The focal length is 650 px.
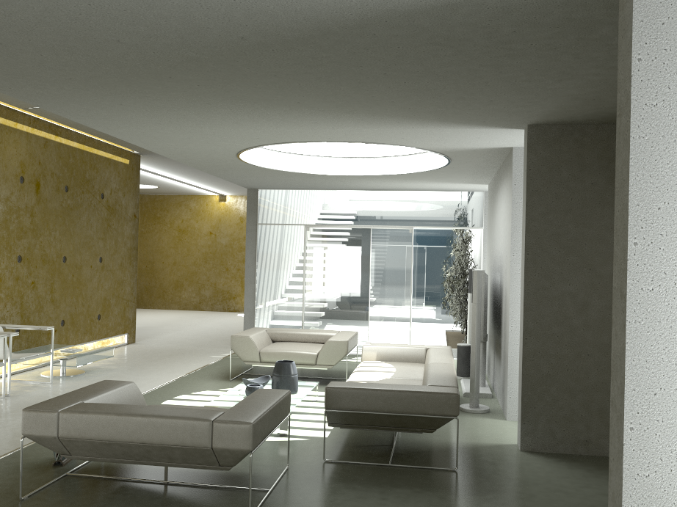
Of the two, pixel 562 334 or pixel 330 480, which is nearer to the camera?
pixel 330 480

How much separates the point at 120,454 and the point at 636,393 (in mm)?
3035

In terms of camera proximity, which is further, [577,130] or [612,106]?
[577,130]

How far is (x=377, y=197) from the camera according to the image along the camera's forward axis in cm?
1061

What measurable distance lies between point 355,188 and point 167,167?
4559mm

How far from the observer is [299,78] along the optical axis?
4203 mm

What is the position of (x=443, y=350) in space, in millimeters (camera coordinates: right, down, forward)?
(1138, 1054, 7066)

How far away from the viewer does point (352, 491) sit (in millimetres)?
4320

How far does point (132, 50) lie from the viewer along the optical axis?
3722 mm

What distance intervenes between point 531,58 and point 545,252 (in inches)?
83.0

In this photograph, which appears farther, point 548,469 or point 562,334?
point 562,334

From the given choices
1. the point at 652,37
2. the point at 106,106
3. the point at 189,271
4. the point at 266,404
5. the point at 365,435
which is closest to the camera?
the point at 652,37

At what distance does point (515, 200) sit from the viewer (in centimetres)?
641

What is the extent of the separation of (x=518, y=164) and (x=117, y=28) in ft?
13.9

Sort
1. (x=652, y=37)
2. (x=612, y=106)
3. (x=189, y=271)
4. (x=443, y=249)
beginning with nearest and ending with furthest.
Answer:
(x=652, y=37) < (x=612, y=106) < (x=443, y=249) < (x=189, y=271)

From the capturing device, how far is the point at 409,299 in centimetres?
1047

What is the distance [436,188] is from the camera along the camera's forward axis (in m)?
10.2

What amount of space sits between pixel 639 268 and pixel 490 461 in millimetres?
3041

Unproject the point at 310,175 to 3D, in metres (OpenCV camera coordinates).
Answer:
(-0.39, -1.08, 9.04)

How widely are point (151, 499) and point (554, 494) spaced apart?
8.64 ft

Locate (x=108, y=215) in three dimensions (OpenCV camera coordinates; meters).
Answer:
(-3.67, -0.61, 10.42)

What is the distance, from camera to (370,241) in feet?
34.7

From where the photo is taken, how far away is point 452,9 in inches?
118
